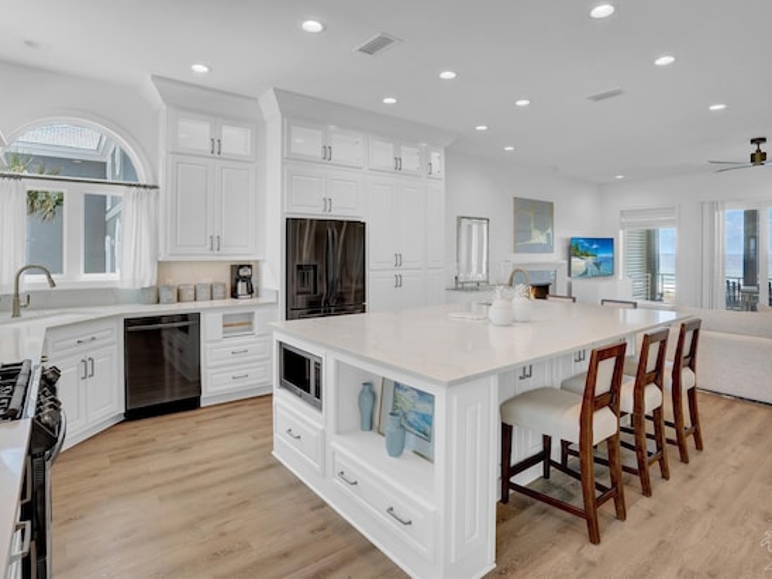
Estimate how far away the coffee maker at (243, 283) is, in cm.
475.8
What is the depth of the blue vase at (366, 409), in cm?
247.7
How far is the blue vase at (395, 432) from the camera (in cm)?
220.7
